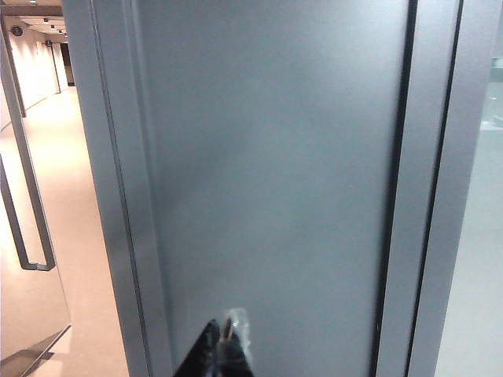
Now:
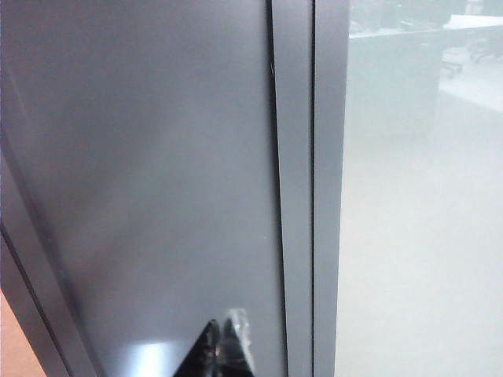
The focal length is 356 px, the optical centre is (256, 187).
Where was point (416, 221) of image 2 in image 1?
out of view
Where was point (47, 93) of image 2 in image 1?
[208, 313]
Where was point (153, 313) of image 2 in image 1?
out of view
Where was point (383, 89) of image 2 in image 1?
[474, 331]
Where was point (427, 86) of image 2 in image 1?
out of view
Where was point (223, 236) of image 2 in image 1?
out of view
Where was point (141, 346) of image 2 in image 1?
out of view
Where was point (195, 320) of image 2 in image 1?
out of view
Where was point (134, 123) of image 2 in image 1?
[264, 338]
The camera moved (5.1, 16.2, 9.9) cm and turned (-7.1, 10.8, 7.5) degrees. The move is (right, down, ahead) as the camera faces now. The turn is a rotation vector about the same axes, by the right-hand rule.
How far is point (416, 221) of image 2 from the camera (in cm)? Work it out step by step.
Match in image 1: out of view, so can't triangulate
Depth by eye ≈ 40.0 cm
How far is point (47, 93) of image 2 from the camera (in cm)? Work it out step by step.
Match in image 1: (208, 313)
Lens distortion: small
With the camera's turn undone = (208, 313) rotated by (7.1, -10.8, -7.5) degrees = (155, 279)
Shift in y = 279 - 93 = 186 px
Pixels from centre = 279 - 187 = 92 px
Depth = (focal length · move down - pixels from centre · move ahead) / shift = (356 · 16.2 - 92 · 9.9) / 186 = (5767.2 - 910.8) / 186 = 4856.4 / 186 = 26.1 cm
